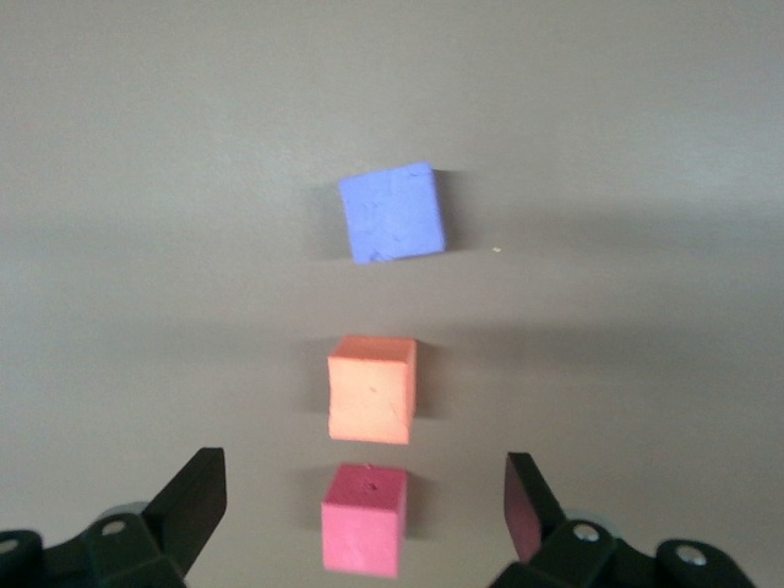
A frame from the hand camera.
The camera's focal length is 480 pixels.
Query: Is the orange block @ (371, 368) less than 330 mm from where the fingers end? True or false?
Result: True
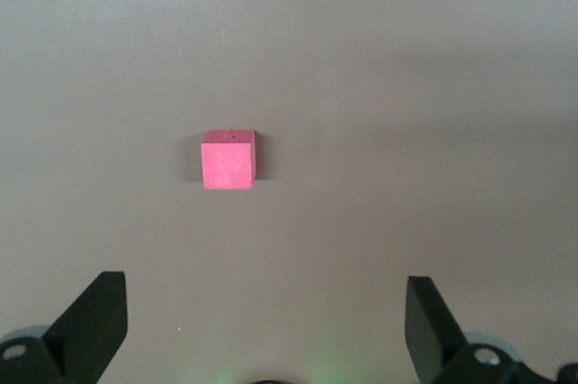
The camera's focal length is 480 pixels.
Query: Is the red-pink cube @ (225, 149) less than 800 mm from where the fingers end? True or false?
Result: True
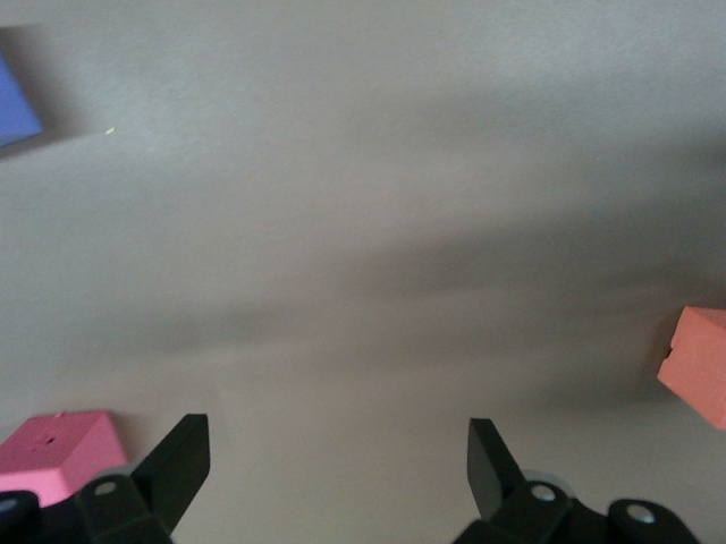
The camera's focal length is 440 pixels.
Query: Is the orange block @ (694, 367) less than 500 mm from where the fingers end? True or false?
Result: True
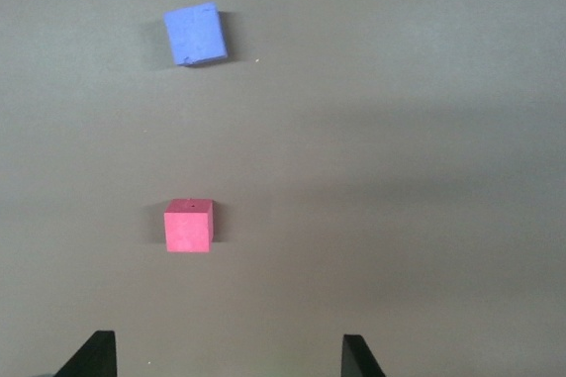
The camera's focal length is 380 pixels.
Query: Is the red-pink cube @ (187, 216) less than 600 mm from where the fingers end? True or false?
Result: True
